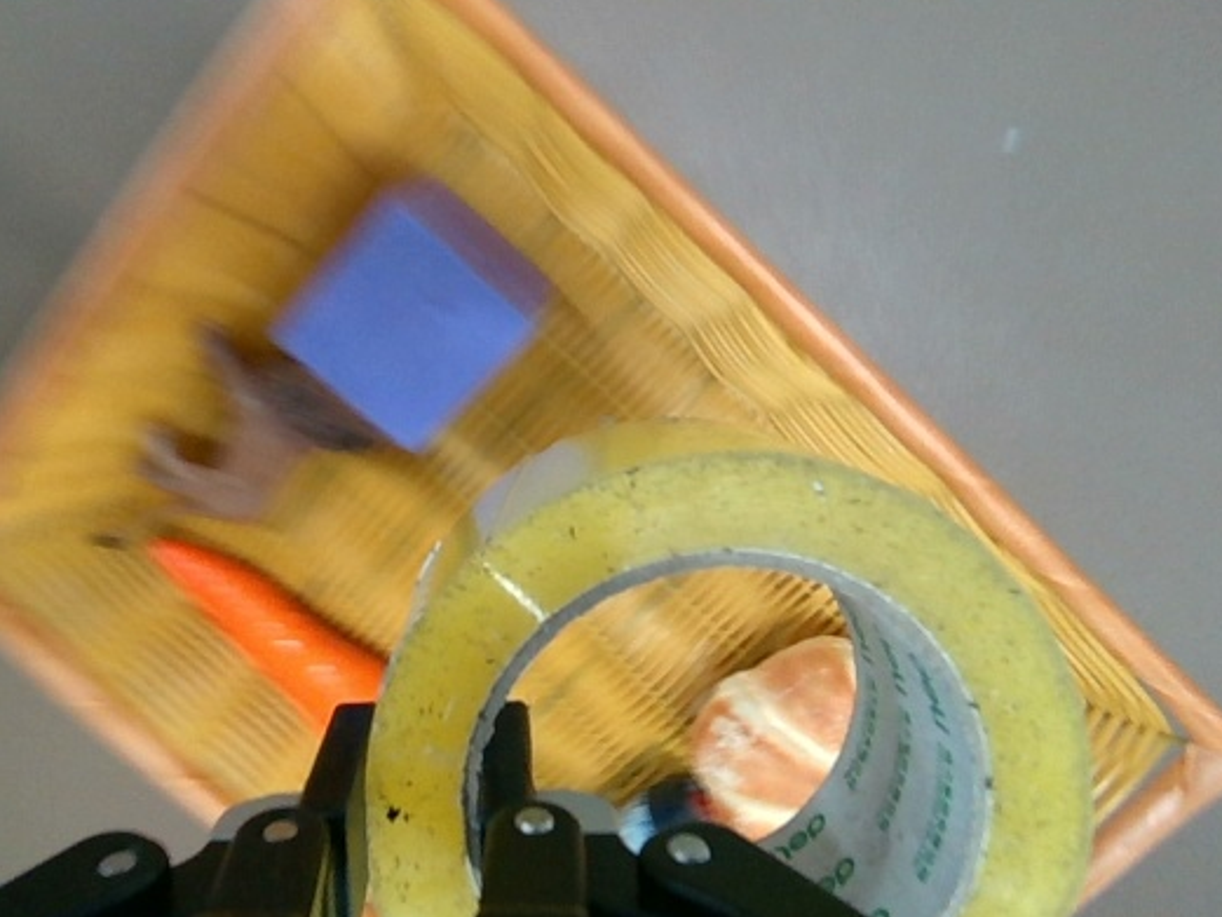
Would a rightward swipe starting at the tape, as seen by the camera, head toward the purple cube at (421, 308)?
No
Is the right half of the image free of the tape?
No
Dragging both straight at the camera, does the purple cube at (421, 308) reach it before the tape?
No
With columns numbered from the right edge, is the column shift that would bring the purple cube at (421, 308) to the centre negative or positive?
Negative
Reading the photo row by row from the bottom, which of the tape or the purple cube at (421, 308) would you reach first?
The tape
